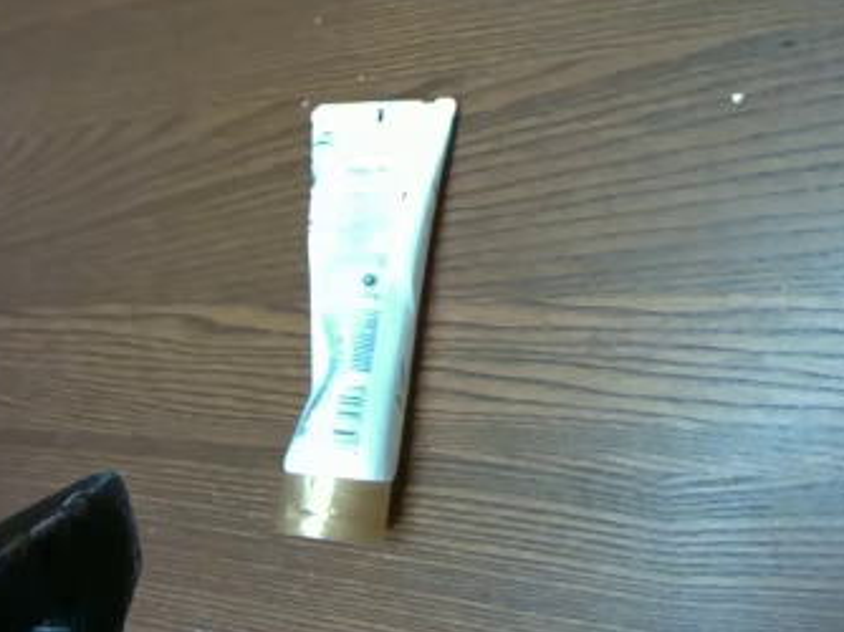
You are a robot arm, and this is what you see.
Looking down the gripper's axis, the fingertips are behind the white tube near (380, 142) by 32 cm.
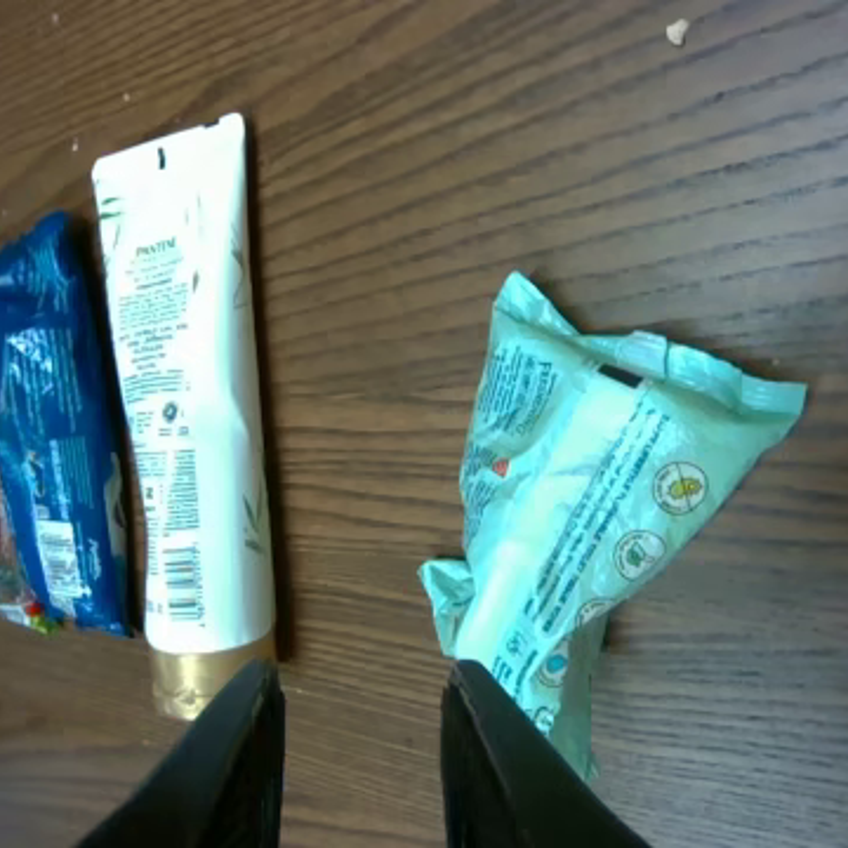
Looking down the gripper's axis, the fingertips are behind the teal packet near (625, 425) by 9 cm.
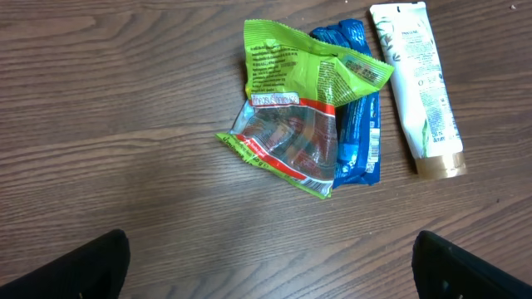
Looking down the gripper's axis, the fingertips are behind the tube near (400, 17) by 28 cm.
